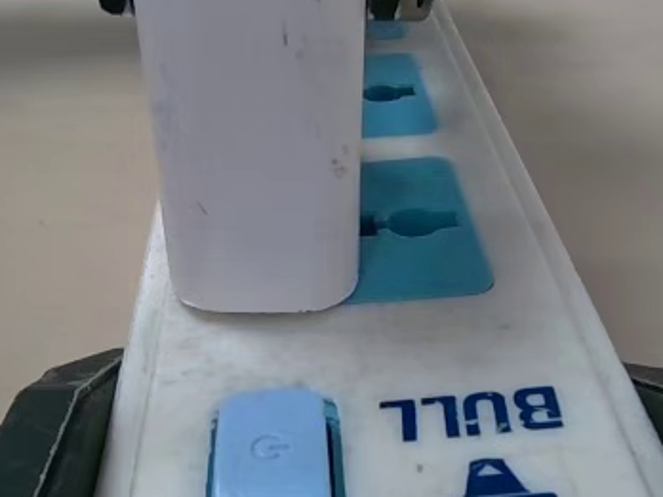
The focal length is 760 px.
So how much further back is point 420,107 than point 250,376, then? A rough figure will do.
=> 5 centimetres
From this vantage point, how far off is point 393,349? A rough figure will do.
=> 8 centimetres
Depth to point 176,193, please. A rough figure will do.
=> 8 centimetres
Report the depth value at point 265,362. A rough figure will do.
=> 8 centimetres
